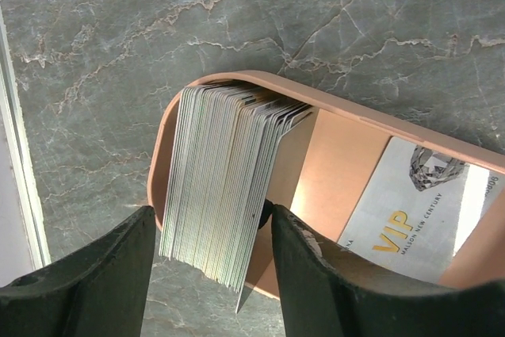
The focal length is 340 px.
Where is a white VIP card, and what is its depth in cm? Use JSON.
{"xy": [414, 208], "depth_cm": 17.5}
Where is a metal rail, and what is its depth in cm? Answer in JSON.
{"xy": [10, 136], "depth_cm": 28.7}
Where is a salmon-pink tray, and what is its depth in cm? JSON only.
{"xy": [350, 115], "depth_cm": 14.0}
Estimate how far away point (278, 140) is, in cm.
13.1
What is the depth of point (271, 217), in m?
0.147
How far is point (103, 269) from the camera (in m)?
0.081
